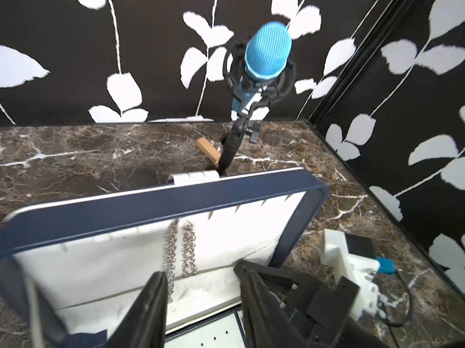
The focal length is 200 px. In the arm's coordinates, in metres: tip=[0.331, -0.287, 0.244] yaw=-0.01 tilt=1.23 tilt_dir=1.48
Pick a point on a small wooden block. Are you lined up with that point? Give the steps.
Small wooden block: pixel (203, 144)
Where the gripper would land if lowered straight down: (166, 331)
Error right in the image ≈ 0.047 m
Error up in the image ≈ 0.341 m
Image right, in the arm's axes = (cos(yaw), sin(yaw)) = (cos(-0.01), sin(-0.01)) = (1.000, -0.010)
Image up, in the arm's axes = (-sin(yaw), cos(yaw)) = (0.010, 1.000)
Move = error right · image right + error up · image up = 0.047 · (1.000, -0.010) + 0.341 · (0.010, 1.000) = (0.050, 0.341) m
New position = tip + move = (0.331, -0.287) + (0.050, 0.341) = (0.381, 0.054) m
Length of the move = √(0.050² + 0.341²) = 0.345 m
Lined up (within 0.02 m)? 0.345 ≥ 0.02, so no
